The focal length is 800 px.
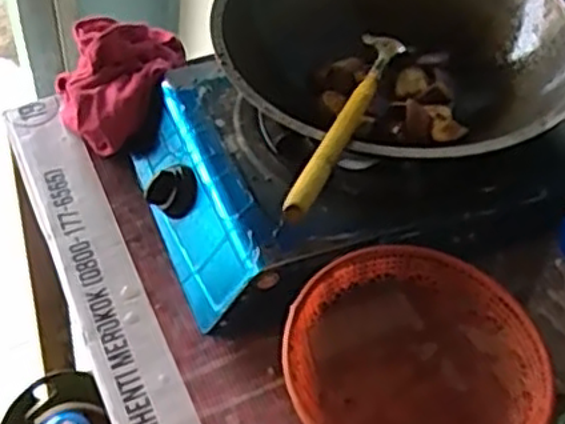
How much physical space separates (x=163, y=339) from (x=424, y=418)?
0.231 metres

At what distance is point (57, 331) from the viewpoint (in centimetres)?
118.5

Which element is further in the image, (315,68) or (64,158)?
(64,158)

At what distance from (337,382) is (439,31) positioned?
1.135 ft

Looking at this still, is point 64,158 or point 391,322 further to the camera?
point 64,158

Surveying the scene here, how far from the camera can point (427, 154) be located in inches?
24.03

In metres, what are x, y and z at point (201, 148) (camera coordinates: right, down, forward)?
(-0.077, -0.060, 0.751)

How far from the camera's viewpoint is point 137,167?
83.9 centimetres

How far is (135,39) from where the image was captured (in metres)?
0.847

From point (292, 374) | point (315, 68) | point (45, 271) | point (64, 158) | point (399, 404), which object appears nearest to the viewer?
point (292, 374)

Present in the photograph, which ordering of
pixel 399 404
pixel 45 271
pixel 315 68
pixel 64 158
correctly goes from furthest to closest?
1. pixel 45 271
2. pixel 64 158
3. pixel 315 68
4. pixel 399 404

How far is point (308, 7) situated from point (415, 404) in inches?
14.87

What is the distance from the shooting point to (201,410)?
2.242 feet

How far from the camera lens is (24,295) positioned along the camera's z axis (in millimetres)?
2402

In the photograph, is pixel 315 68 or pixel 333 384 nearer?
pixel 333 384

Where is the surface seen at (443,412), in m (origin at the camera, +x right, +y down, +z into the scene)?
(0.130, 0.163, 0.690)

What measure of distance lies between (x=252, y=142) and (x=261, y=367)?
20.7cm

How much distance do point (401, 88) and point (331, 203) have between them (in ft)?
0.438

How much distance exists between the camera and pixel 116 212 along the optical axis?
793 mm

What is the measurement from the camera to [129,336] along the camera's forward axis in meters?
0.727

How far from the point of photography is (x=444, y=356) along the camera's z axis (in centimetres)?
71.3

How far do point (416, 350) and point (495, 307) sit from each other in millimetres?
103

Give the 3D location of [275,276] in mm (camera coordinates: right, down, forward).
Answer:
(-7, 53, 675)
